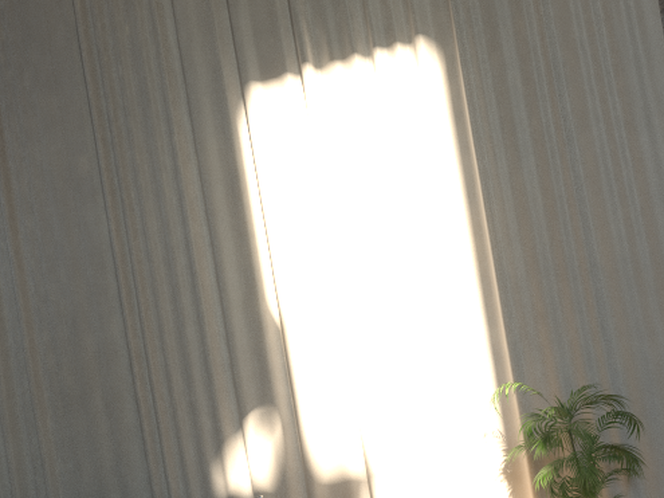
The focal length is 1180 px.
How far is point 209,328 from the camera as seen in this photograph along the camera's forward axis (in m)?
10.8

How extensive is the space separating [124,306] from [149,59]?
7.47 ft

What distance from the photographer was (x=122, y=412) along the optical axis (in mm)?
11062

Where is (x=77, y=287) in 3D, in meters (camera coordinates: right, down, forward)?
(-2.44, 0.38, 11.31)

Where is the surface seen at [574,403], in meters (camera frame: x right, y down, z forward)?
(1.82, 1.16, 8.80)

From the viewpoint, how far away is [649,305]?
9.48m

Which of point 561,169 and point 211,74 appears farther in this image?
point 211,74

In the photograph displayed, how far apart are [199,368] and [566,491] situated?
3511mm

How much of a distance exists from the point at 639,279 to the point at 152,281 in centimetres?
440

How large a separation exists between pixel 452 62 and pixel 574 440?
332 centimetres

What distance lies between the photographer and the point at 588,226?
9693 mm

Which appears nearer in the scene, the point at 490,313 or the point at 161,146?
the point at 490,313

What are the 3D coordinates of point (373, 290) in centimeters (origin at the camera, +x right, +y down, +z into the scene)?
(36, 37, 1029)

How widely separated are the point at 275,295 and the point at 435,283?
4.96 ft

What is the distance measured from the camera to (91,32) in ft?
37.7

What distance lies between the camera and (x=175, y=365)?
10.9 metres

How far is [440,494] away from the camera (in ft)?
32.8

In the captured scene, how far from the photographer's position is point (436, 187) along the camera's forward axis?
33.4 ft

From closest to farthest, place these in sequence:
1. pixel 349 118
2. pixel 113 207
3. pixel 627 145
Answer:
pixel 627 145, pixel 349 118, pixel 113 207

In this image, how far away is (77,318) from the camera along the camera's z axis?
11275mm

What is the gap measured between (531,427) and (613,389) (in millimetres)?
916

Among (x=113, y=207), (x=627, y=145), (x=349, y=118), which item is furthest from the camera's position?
(x=113, y=207)

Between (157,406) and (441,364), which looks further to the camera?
(157,406)
